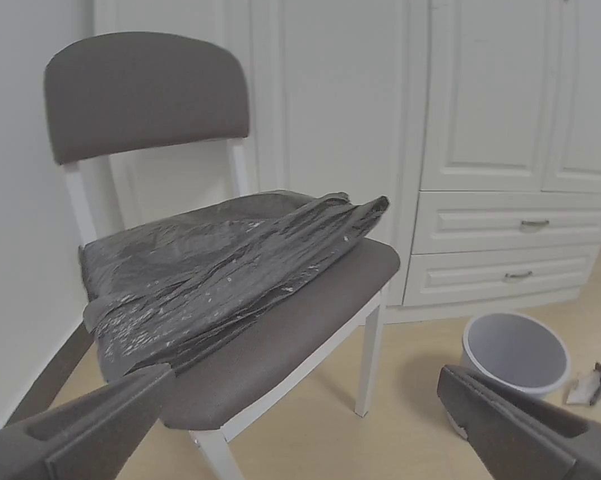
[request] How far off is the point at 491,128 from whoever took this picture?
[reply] 61.7 centimetres
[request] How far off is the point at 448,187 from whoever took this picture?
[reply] 68.9 centimetres
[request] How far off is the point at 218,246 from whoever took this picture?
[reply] 38.0 centimetres
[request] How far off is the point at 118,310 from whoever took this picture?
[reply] 22.4 centimetres
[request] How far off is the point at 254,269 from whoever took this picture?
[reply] 28.1 centimetres
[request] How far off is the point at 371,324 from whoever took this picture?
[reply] 49.4 centimetres
